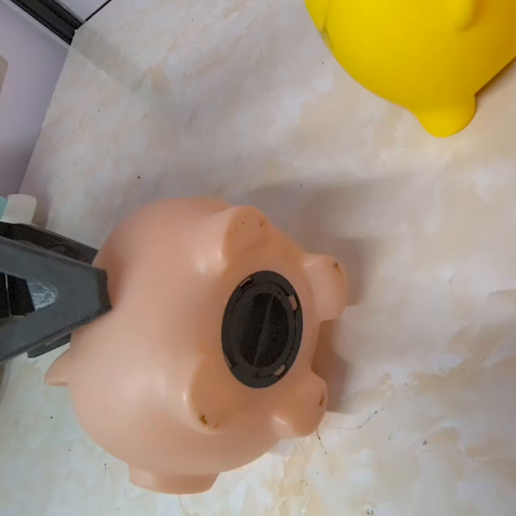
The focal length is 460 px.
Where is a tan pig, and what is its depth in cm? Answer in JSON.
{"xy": [169, 367], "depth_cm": 16.0}
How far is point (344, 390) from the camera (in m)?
0.226
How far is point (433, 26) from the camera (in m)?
0.169
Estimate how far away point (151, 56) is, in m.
0.499
